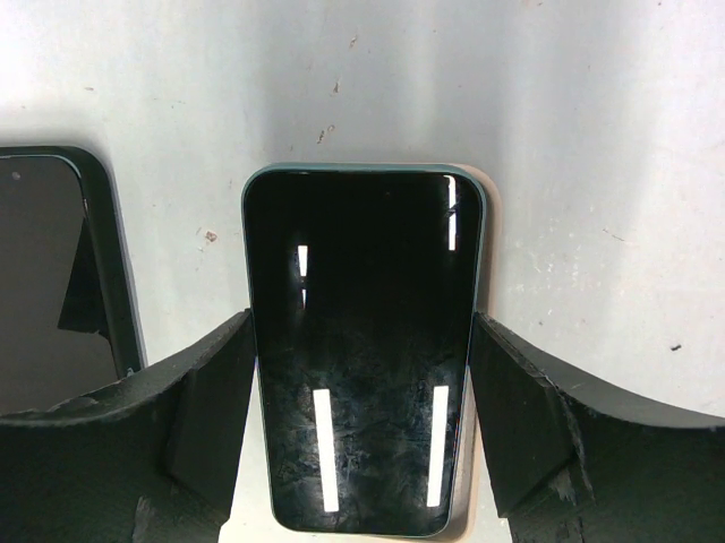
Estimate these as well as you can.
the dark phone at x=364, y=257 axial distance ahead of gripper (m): 0.008
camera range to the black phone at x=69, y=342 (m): 0.179
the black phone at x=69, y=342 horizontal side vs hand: left
